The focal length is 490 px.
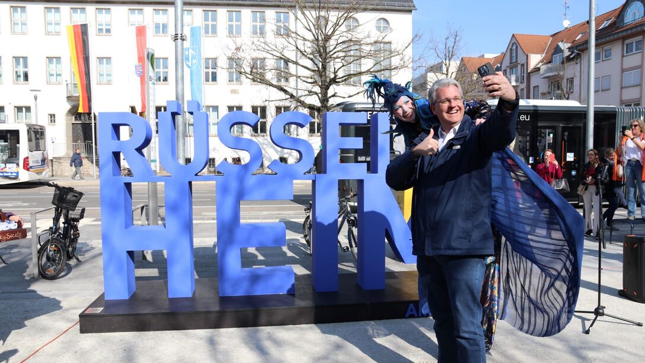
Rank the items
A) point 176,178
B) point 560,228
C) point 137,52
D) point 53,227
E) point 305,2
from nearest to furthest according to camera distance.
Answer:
1. point 560,228
2. point 176,178
3. point 53,227
4. point 137,52
5. point 305,2

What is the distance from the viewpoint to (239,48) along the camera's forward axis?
25250mm

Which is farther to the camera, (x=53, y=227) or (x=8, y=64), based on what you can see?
(x=8, y=64)

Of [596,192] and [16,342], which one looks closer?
[16,342]

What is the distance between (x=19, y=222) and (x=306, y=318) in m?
4.53

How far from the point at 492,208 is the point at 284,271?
248cm

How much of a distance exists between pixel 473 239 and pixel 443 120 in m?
0.71

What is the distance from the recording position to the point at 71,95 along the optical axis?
33406 mm

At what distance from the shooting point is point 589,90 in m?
13.1

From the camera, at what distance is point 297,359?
3881 millimetres

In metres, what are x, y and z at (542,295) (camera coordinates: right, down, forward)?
(1.54, 0.80, 3.45)

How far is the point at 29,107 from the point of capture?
33938 mm

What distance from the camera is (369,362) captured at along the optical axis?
12.6 ft

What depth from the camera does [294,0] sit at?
2442 cm

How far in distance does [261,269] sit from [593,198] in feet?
23.3

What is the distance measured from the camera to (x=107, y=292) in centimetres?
493

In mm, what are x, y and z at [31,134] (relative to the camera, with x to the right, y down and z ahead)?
(-14334, -2323, 24188)

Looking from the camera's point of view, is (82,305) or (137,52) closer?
(82,305)

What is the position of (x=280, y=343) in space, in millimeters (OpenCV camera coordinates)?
(-358, 1390, 4207)

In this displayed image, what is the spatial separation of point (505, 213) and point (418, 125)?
32.5 inches

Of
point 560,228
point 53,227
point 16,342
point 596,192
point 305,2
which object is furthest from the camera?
point 305,2

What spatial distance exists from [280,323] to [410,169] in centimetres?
241

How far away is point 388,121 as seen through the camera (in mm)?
5094
